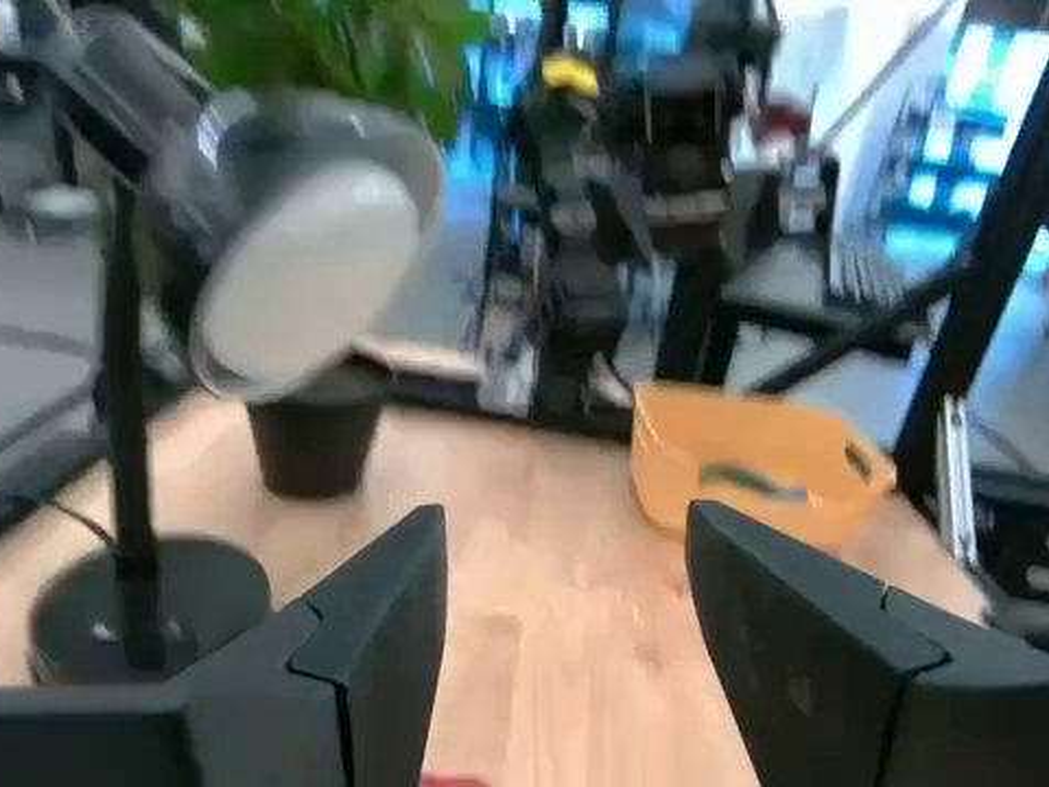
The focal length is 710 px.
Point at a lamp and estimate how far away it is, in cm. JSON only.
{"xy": [276, 184], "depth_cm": 23.3}
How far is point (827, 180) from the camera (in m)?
0.431
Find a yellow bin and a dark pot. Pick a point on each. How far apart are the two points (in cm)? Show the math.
Yellow bin: at (765, 455), depth ≈ 68.5 cm
Dark pot: at (313, 427), depth ≈ 51.4 cm
Gap in the image plane ≈ 39.5 cm
Depth gap = 68.5 − 51.4 = 17.1 cm
Total distance = √(gap in the image plane² + depth gap²) = √(39.5² + 17.1²) = 43.0 cm
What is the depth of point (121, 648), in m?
0.364
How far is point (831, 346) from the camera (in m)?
0.675
